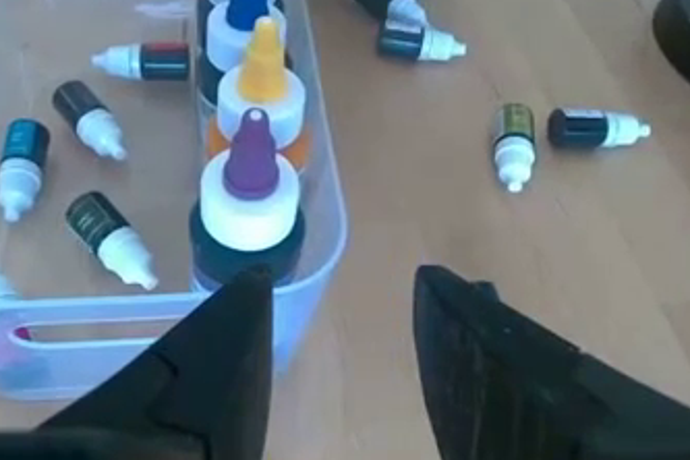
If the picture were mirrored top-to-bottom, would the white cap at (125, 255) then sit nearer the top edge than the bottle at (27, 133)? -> yes
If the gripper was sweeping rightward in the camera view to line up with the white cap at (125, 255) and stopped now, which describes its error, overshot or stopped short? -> overshot
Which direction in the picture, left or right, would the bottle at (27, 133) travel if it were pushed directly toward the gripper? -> right
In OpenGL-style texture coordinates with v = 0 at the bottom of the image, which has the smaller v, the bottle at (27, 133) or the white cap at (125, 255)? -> the white cap
